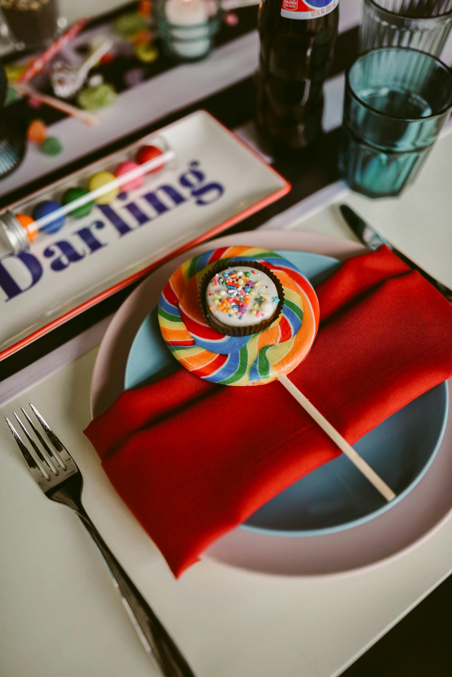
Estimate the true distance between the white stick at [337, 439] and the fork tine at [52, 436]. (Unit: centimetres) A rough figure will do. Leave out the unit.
18

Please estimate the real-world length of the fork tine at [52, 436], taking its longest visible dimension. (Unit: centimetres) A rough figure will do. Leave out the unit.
5

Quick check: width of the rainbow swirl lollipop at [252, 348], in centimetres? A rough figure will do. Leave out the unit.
9

